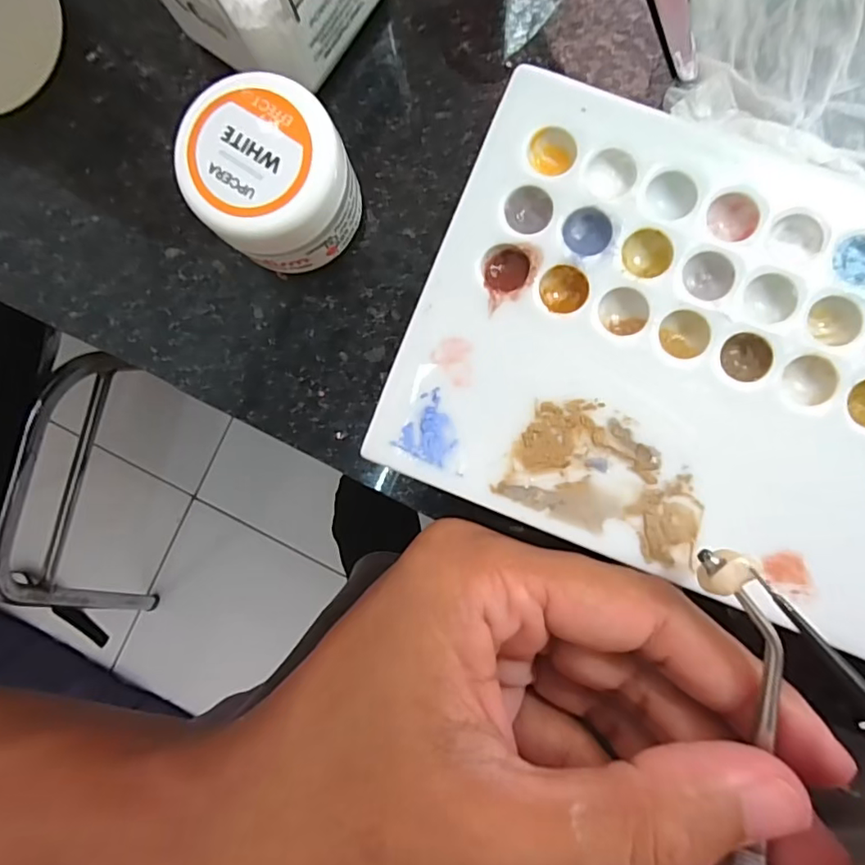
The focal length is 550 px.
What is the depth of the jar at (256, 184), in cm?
12.1
